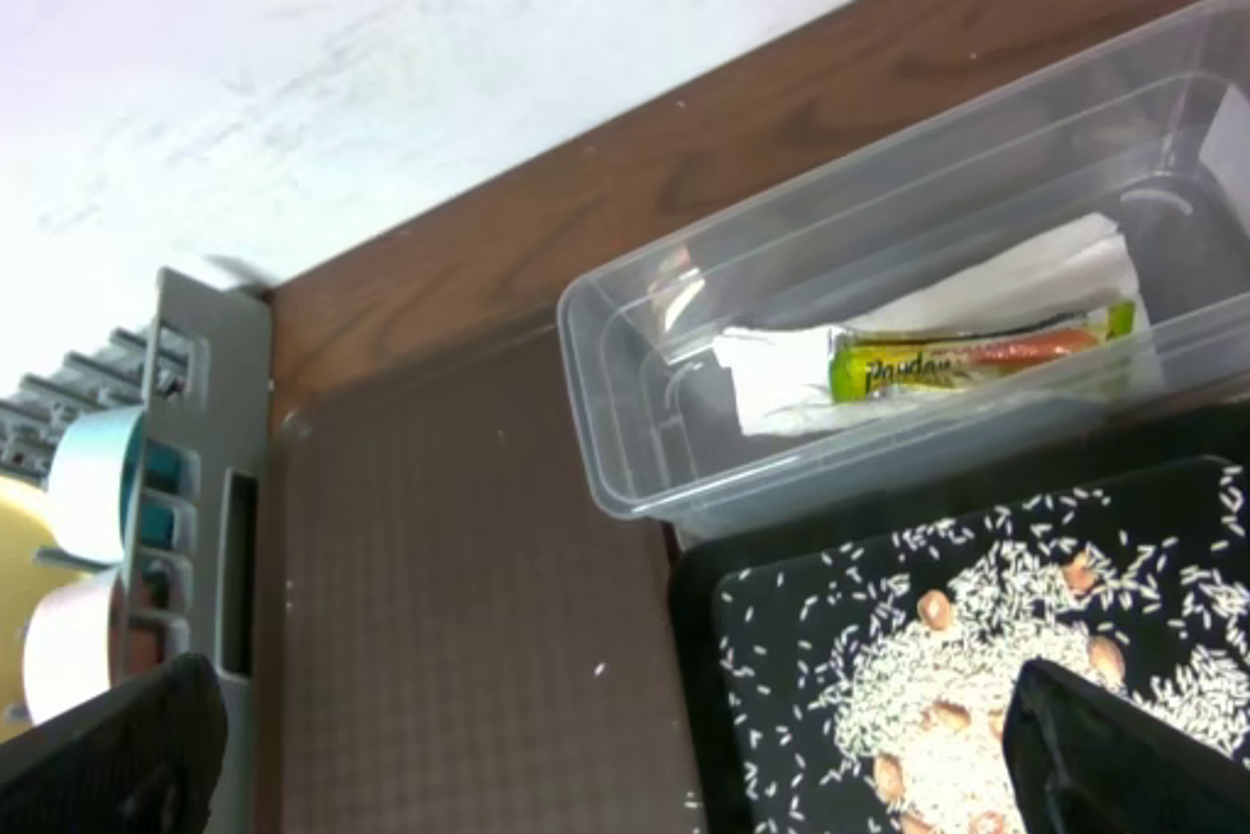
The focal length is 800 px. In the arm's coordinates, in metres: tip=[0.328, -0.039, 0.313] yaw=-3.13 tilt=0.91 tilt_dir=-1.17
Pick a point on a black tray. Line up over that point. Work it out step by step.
Black tray: pixel (1238, 436)
Where the gripper would land: (910, 755)
Error right in the image ≈ 0.151 m
Error up in the image ≈ 0.127 m
Image right, in the arm's axes = (cos(yaw), sin(yaw)) = (cos(-3.13), sin(-3.13)) = (-1.000, -0.012)
Image up, in the arm's axes = (-sin(yaw), cos(yaw)) = (0.012, -1.000)
Move = error right × image right + error up × image up = 0.151 × (-1.000, -0.012) + 0.127 × (0.012, -1.000) = (-0.149, -0.129) m
Target = tip + move = (0.328, -0.039) + (-0.149, -0.129) = (0.179, -0.168) m
Length of the move = √((-0.149)² + (-0.129)²) = 0.197 m
Lined up before moving (within 0.02 m)? 0.197 ≥ 0.02, so no
